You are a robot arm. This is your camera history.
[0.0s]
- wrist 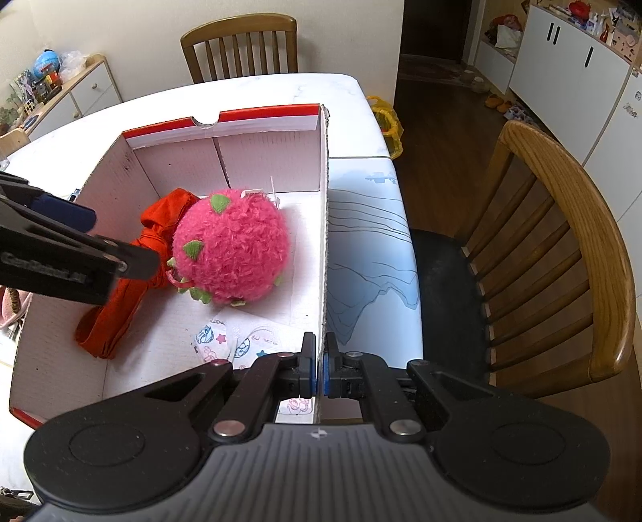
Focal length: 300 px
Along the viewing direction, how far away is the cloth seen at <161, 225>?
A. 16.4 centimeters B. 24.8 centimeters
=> B.
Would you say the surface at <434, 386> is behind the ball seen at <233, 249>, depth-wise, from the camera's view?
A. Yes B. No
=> B.
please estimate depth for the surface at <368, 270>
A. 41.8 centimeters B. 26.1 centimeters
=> B.
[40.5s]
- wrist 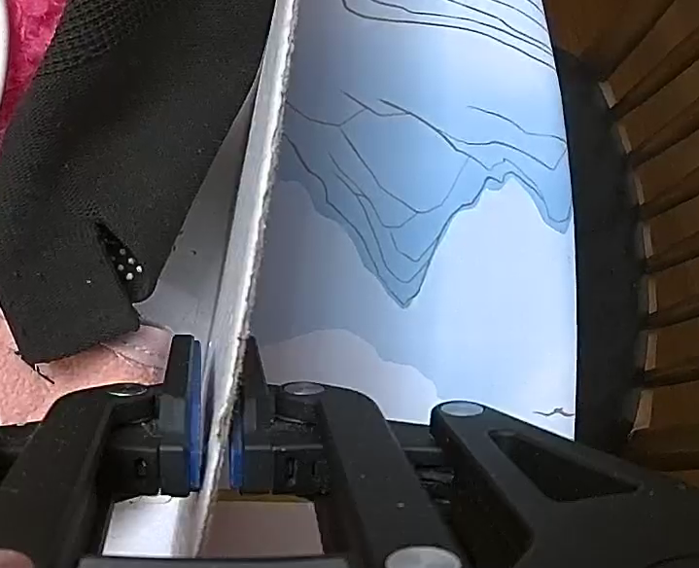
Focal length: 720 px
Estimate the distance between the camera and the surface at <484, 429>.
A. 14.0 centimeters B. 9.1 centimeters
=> B.
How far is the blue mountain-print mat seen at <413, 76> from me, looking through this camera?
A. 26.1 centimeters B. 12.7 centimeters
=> A.
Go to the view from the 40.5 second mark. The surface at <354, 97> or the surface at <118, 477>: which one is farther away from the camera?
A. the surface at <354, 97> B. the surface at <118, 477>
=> A.
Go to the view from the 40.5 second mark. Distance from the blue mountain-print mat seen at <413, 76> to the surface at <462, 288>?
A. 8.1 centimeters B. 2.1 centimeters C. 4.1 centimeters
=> A.
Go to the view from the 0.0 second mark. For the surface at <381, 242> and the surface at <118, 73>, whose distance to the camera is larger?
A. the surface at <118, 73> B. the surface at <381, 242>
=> A.
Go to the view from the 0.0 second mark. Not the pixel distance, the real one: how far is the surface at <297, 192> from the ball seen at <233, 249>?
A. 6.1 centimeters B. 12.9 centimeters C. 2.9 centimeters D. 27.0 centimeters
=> B.
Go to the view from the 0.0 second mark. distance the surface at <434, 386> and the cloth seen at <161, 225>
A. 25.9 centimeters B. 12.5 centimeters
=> A.
